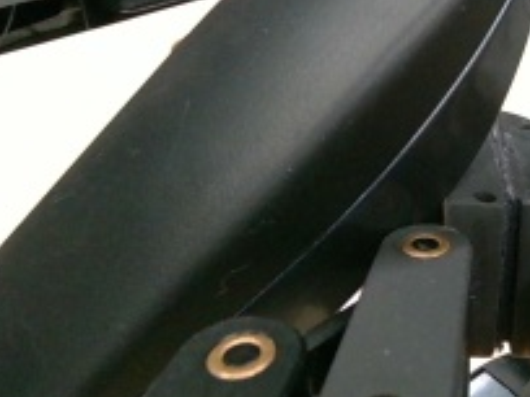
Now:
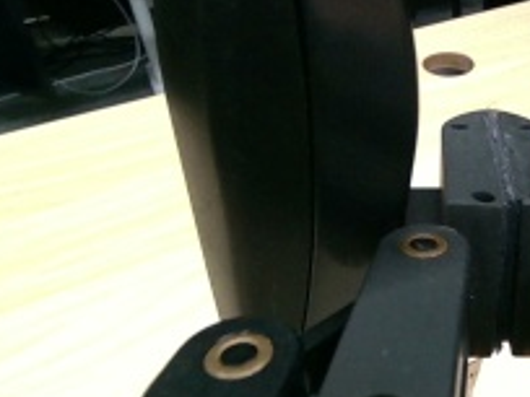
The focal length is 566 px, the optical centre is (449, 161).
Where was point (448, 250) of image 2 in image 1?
on the gripper
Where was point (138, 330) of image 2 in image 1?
out of view
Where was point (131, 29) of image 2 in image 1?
out of view
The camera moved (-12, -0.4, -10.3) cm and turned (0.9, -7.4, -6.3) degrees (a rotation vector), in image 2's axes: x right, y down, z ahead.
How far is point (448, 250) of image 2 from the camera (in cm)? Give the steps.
Same point in image 1: it moves with the camera, so can't triangulate
Depth by eye ≈ 7.3 cm
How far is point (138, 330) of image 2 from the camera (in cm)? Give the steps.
Same point in image 1: out of view, so can't triangulate
Depth by eye ≈ 30.1 cm
